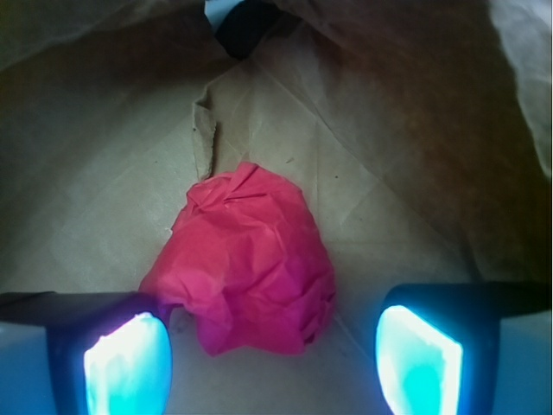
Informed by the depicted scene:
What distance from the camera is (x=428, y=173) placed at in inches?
4.48

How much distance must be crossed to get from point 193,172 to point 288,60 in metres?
0.06

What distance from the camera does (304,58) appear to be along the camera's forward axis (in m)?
0.11

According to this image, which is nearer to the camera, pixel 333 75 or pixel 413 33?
pixel 413 33

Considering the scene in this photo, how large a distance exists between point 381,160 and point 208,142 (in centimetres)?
7.1

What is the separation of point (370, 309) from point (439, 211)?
49 mm

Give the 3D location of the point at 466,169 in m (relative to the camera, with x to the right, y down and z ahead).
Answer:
(0.076, -0.016, 0.102)

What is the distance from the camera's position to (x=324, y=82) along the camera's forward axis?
0.11m

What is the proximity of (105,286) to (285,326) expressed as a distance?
78 millimetres

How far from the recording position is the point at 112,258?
4.37 inches

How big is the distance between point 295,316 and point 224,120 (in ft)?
0.26

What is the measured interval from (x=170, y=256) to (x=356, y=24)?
83 millimetres

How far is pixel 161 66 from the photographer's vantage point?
113mm

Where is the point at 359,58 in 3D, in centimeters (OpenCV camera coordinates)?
(3.6, -5.7, 10.3)

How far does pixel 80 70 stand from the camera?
0.10 meters

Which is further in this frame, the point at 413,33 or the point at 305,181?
the point at 305,181

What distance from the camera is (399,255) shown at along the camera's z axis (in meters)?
0.12

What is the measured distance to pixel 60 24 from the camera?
0.226 feet

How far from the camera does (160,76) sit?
0.11m

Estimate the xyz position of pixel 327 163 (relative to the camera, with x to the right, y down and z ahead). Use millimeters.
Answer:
(27, -20, 119)
